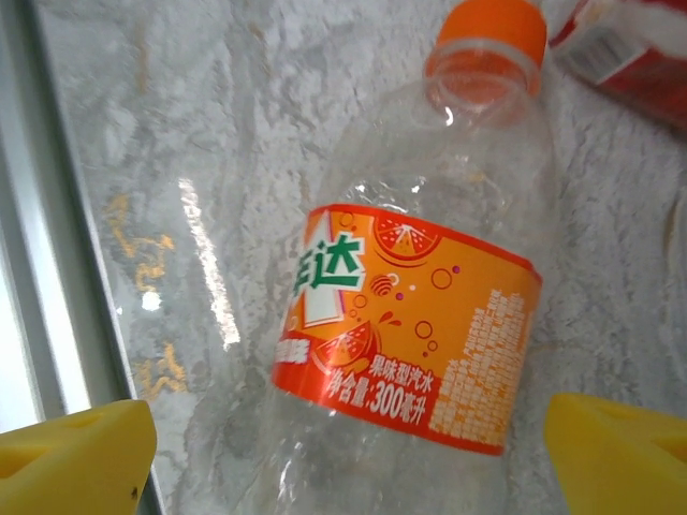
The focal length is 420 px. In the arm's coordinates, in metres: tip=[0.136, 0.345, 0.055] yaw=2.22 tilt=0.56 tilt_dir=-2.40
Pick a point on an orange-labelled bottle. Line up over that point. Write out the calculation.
Orange-labelled bottle: pixel (413, 323)
Spot straight below the gripper: (349, 416)
Offset right in the picture ~ 0.014 m
Offset up in the picture ~ 0.021 m
Picture right, in the arm's axes = (cos(yaw), sin(yaw)) = (cos(2.22), sin(2.22)) = (-0.605, 0.797)
Picture up, in the arm's axes = (-sin(yaw), cos(yaw)) = (-0.797, -0.605)
Move = offset right * picture right + offset up * picture up = 0.014 * (-0.605, 0.797) + 0.021 * (-0.797, -0.605) = (-0.025, -0.002) m
Target = tip + move = (0.136, 0.345) + (-0.025, -0.002) = (0.111, 0.343) m
Length of the move = sqrt((-0.025)**2 + (-0.002)**2) = 0.025 m
Lined up to begin with (within 0.02 m)? 0.025 >= 0.02, so no
